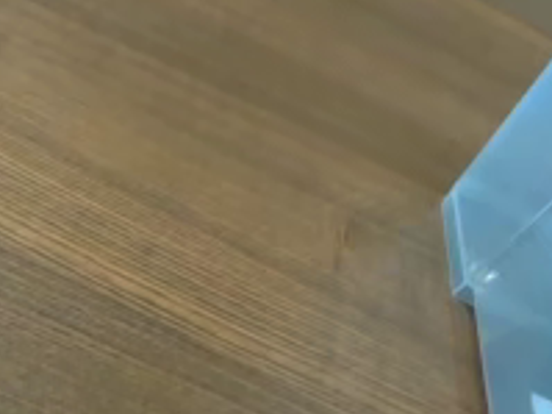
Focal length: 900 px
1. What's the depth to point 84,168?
333 mm.
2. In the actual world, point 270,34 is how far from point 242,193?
126 mm.
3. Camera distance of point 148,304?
307 mm.
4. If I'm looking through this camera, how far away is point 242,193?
371 mm.
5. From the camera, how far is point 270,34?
466 mm.
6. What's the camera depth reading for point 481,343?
382 mm.
